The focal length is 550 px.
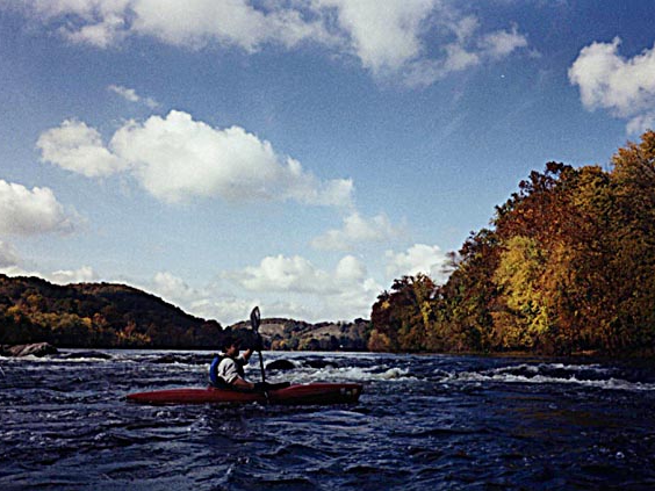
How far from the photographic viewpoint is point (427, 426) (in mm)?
9041

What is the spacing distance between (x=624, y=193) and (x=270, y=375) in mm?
19715

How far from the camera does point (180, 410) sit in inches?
424

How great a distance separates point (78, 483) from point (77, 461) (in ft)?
3.40

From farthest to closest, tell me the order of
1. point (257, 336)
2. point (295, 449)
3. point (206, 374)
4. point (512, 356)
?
point (512, 356) → point (206, 374) → point (257, 336) → point (295, 449)

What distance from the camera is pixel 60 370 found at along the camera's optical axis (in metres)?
21.8

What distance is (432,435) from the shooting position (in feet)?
26.9

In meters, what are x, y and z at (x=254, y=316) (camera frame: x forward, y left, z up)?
(13.30, 1.76, -1.72)

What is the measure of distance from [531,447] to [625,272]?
73.2 feet

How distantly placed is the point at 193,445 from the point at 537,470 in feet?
14.5

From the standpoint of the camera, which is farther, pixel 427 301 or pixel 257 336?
pixel 427 301

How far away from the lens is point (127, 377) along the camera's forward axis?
62.4 feet

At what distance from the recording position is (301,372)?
2330 centimetres

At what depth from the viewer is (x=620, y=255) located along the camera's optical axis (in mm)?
26491

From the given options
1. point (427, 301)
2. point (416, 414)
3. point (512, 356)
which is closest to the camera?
point (416, 414)

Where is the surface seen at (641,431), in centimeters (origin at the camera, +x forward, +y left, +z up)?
(824, -476, -282)

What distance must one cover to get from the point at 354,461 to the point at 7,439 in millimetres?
4928

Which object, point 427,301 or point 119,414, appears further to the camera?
point 427,301

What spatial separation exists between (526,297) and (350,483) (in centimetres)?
3226

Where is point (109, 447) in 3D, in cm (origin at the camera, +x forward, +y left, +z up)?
(728, 288, -267)

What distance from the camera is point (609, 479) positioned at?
565cm

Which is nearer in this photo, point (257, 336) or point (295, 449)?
point (295, 449)

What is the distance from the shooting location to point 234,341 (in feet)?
37.4
